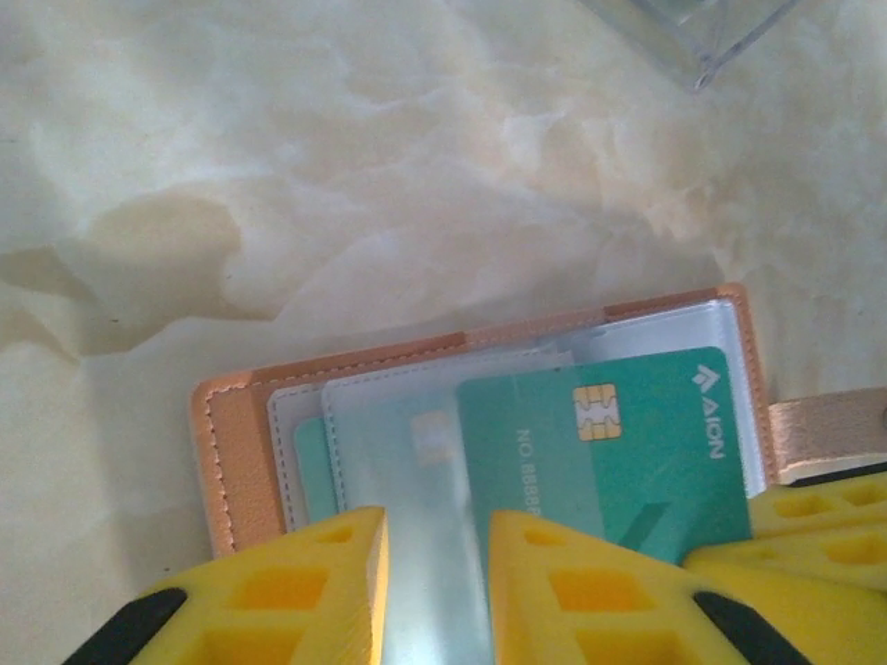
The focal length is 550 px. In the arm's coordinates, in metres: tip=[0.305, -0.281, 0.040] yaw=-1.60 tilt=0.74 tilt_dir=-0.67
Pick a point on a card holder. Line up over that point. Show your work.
Card holder: pixel (236, 457)
Where the gripper would land: (399, 518)
Offset right in the image ≈ -0.030 m
Offset up in the image ≈ 0.012 m
Image right, in the arm's axes = (cos(yaw), sin(yaw)) = (cos(-1.60), sin(-1.60)) = (-0.029, -1.000)
Image up, in the arm's axes = (-sin(yaw), cos(yaw)) = (1.000, -0.029)
Move = offset right × image right + offset up × image up = -0.030 × (-0.029, -1.000) + 0.012 × (1.000, -0.029) = (0.013, 0.030) m
New position = tip + move = (0.305, -0.281) + (0.013, 0.030) = (0.318, -0.251) m
Length of the move = √(0.013² + 0.030²) = 0.033 m
Lined up before the move (within 0.02 m)? 0.033 ≥ 0.02, so no
